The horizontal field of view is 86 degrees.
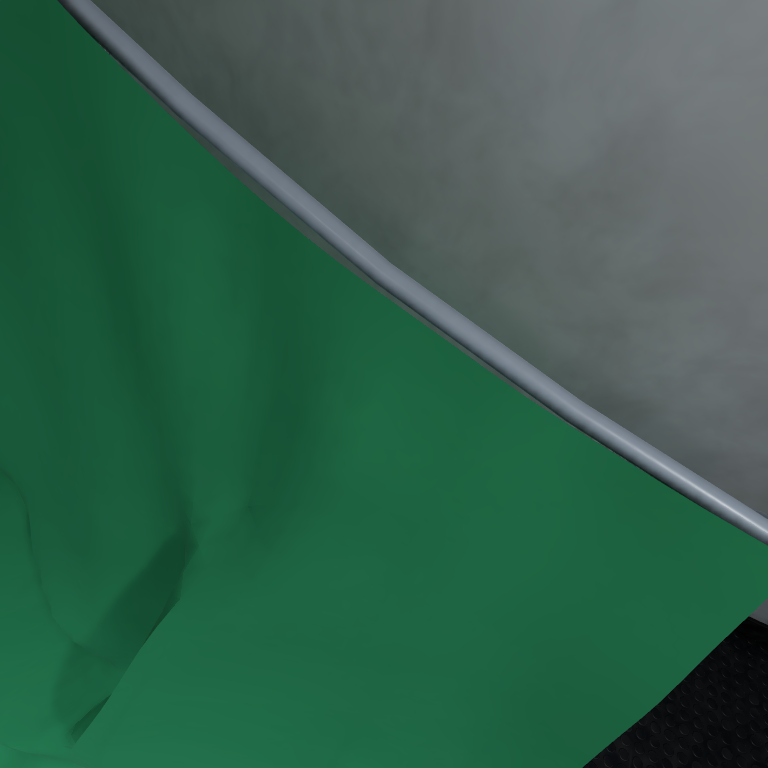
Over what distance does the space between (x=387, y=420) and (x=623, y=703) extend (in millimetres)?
484

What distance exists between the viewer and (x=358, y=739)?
2.270ft

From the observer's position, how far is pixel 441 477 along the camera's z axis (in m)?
0.51

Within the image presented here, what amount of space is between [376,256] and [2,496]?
34.76 inches

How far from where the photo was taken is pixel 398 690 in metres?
0.65

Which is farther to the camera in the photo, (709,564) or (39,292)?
(39,292)

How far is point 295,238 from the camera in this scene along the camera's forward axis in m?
0.47

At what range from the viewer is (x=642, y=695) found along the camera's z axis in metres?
0.52

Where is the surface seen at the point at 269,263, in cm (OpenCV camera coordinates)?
(-13.7, -14.5, 49.6)

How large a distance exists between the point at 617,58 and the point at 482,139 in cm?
23.7

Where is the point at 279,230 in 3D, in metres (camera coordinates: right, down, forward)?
(-0.119, -0.175, 0.472)

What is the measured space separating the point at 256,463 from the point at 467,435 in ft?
1.00

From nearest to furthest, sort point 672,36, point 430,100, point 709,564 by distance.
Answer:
point 709,564 → point 672,36 → point 430,100

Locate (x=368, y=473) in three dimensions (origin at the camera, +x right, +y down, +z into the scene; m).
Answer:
(-0.019, 0.112, 0.515)

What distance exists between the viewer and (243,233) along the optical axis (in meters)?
0.49

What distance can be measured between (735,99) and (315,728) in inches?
45.99

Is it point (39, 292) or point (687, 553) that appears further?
point (39, 292)

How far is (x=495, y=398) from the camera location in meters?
0.46

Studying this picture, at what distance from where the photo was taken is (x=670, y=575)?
1.553 feet

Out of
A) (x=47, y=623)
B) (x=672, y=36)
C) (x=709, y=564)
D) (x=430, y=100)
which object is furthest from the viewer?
(x=47, y=623)

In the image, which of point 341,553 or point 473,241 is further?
point 473,241

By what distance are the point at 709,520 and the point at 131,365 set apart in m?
0.75

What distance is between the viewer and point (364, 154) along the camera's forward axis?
36.94 inches
